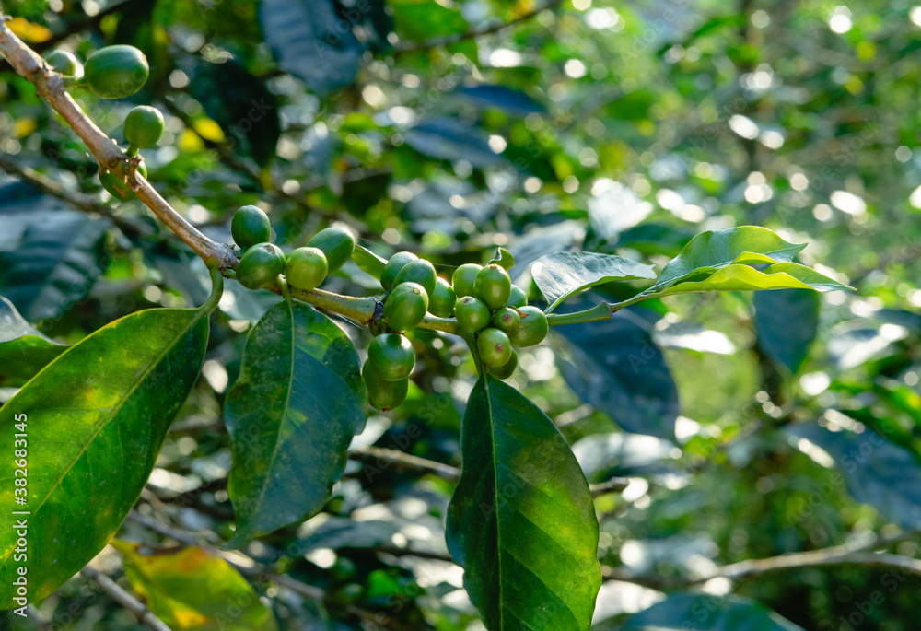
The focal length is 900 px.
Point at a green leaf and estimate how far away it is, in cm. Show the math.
Pixel: (290, 417)
Endpoints: (268, 531), (312, 309)
Size in the image = sqrt((312 - 268)^2 + (531 - 309)^2) = 226 px
Actual size ≈ 5.0 cm
Depth = focal length * actual size / size in the image = 900 * 5.0 / 226 = 19.9 cm
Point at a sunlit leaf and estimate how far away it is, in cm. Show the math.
Pixel: (582, 274)
Endpoints: (534, 279), (651, 265)
Size in the image = sqrt((651 - 534)^2 + (279 - 265)^2) = 118 px
Actual size ≈ 2.9 cm
Depth = focal length * actual size / size in the image = 900 * 2.9 / 118 = 22.1 cm
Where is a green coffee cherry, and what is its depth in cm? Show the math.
Pixel: (116, 71)
Endpoints: (84, 77), (147, 65)
Size in the image = sqrt((147 - 84)^2 + (77 - 65)^2) = 64 px
Actual size ≈ 1.6 cm
Depth = focal length * actual size / size in the image = 900 * 1.6 / 64 = 22.5 cm
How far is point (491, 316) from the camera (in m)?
0.21
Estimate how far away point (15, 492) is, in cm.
19.2
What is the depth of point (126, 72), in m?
0.23
